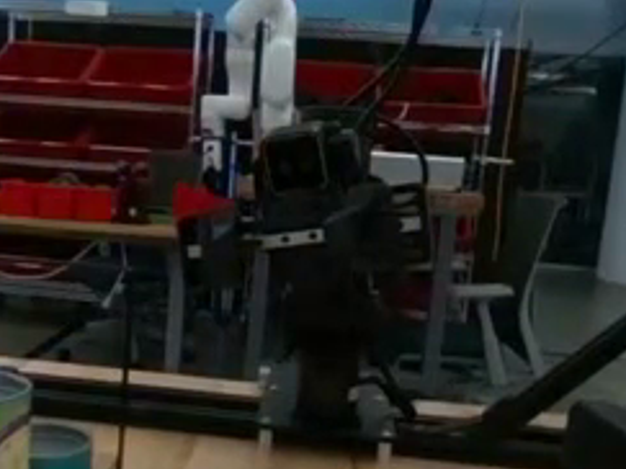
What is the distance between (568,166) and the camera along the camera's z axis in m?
5.553

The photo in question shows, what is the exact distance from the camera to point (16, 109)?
3.934 m

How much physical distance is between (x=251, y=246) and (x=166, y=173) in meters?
2.766

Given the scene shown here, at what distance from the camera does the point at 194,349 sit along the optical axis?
3541 millimetres

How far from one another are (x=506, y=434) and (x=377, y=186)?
1.061ft

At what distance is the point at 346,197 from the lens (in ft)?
1.965

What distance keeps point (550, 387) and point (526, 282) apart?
265.9 centimetres

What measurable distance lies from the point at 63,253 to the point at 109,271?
0.705 feet

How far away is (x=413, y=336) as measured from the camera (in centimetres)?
328.7

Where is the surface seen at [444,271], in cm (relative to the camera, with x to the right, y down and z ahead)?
(44.6, 13.5, 297.1)

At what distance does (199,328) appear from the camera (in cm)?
358.3

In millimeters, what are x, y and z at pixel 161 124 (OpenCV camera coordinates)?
(-712, -503, 3859)

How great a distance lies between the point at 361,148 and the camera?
67.7 centimetres

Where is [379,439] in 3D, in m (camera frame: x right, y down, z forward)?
(0.059, 0.187, 0.757)

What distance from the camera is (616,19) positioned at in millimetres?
5548

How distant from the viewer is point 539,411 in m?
0.778

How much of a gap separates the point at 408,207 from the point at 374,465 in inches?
10.13

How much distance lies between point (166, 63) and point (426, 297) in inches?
66.03
